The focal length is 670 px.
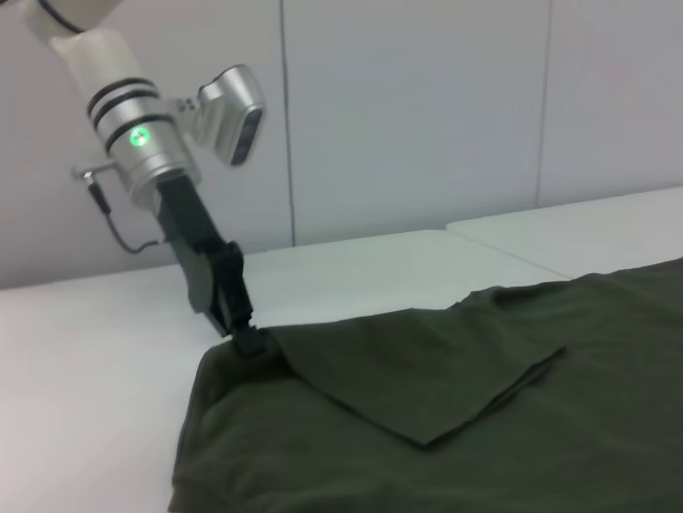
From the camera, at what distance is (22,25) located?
2.427 feet

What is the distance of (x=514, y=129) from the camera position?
100.8cm

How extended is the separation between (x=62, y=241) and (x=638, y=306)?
2.104 ft

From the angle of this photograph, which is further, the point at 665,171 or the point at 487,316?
the point at 665,171

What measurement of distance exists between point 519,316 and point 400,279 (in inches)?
6.58

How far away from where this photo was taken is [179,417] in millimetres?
477

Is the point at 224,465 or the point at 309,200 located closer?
the point at 224,465

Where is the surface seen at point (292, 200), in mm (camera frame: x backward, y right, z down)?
(-915, -67, -76)

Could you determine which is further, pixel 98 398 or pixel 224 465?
pixel 98 398

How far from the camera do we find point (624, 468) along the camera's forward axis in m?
0.386

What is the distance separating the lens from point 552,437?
0.421m

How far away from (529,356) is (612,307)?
0.149m

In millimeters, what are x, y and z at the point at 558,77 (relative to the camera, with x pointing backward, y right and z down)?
(-1008, 322, -265)

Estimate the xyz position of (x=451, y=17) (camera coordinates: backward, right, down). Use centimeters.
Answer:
(-92.0, 14.9, -32.3)

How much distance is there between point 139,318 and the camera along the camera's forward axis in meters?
0.663

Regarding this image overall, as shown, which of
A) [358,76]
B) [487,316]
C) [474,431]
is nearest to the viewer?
[474,431]

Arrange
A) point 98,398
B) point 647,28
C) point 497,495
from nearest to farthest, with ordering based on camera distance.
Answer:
1. point 497,495
2. point 98,398
3. point 647,28

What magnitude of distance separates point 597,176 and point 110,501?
3.040 ft

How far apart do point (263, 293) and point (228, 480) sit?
13.34 inches

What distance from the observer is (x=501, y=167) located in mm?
1021

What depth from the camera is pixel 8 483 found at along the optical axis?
408mm

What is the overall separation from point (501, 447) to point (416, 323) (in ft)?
0.582

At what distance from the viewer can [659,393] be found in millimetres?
471
